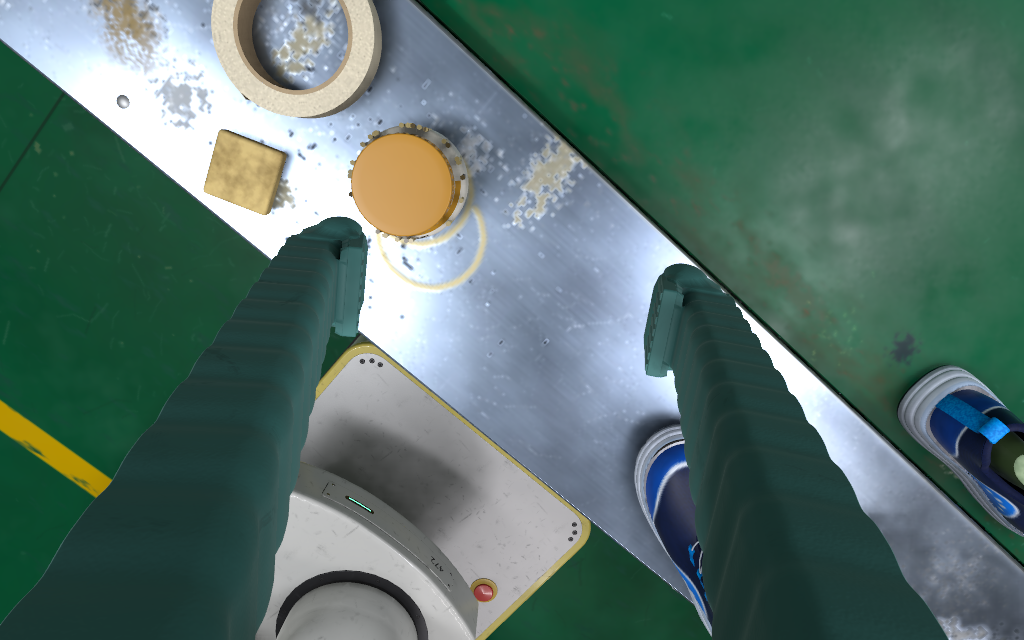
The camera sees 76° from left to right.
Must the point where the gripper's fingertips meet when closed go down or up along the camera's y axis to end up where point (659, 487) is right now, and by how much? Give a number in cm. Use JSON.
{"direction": "down", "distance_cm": 14.2}

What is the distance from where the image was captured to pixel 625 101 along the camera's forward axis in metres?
0.519

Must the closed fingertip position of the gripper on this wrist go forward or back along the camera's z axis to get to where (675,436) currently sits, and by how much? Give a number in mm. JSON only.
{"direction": "forward", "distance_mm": 214}

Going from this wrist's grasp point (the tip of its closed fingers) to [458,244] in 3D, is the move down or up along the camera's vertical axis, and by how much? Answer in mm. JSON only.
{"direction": "up", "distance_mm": 46}

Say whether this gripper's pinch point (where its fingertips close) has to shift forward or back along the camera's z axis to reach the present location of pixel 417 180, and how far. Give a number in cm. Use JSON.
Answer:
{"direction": "forward", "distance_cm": 13.5}

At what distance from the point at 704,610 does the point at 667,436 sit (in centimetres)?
14.1

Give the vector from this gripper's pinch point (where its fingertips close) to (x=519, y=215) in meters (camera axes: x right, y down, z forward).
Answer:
(0.007, -0.068, 0.203)

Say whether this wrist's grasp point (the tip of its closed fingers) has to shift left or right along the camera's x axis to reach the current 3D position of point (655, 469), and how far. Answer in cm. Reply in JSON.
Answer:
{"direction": "right", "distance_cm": 11.4}

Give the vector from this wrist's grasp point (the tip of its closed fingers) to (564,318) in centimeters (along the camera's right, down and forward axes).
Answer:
(4.4, 1.1, 22.3)

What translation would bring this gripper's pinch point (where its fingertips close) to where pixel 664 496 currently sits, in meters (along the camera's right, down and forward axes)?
(0.119, 0.148, 0.204)

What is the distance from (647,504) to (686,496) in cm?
4.7

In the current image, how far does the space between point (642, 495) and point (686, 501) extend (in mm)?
47

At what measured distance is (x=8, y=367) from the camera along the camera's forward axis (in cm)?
134.5

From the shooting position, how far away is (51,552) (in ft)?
4.775

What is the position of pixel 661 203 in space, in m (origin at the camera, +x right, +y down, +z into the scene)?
(0.123, -0.095, 0.539)

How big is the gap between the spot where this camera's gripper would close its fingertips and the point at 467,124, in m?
0.231

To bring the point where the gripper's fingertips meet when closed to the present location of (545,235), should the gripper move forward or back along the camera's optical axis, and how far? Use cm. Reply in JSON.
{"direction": "forward", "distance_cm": 20.6}

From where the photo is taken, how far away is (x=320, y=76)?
1.580 feet

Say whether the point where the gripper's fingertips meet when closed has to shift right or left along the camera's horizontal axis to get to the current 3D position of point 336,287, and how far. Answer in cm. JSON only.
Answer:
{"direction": "left", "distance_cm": 6.8}

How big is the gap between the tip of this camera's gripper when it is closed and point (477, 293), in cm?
22.0
